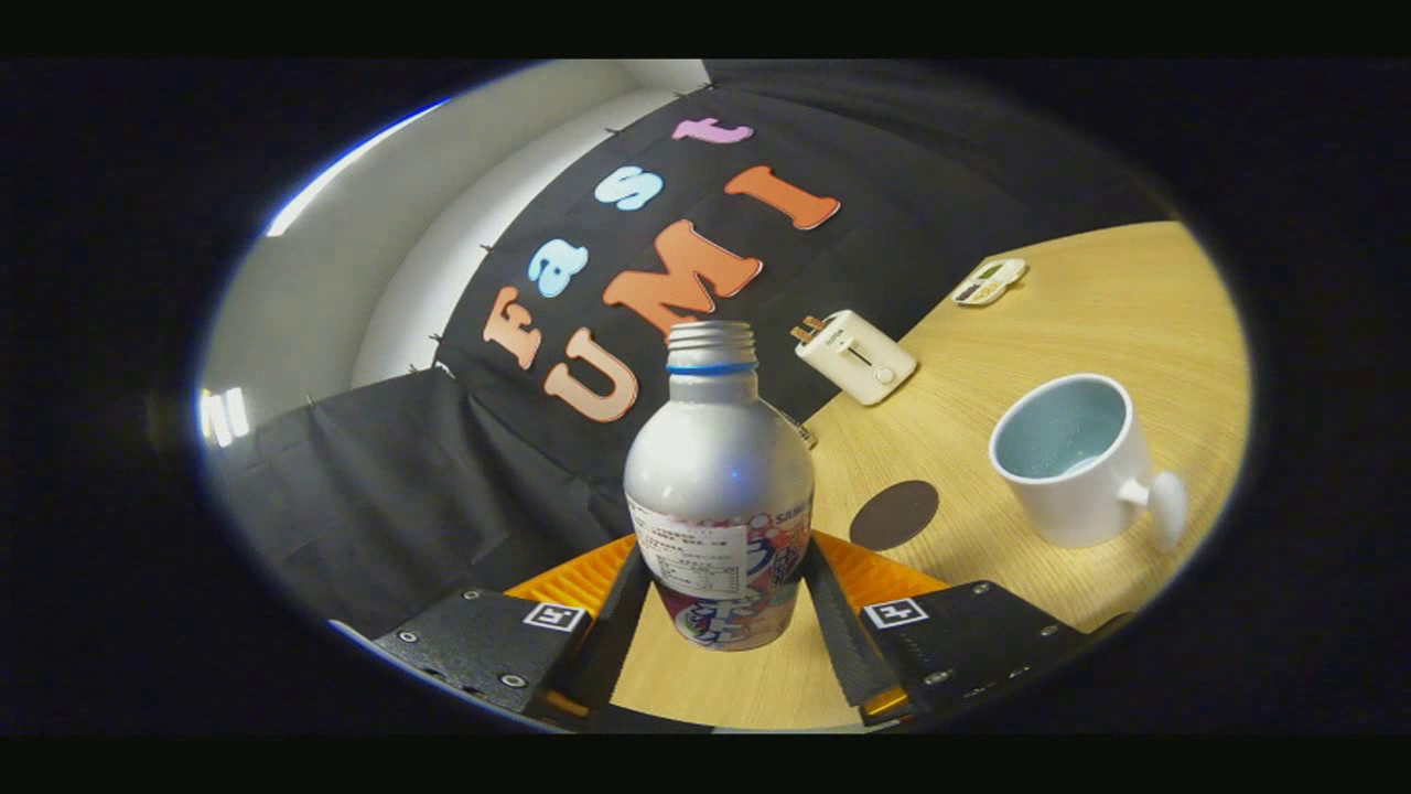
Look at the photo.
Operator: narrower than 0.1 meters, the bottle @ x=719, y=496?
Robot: Yep.
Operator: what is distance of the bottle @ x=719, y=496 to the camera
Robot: Roughly 0.094 meters.
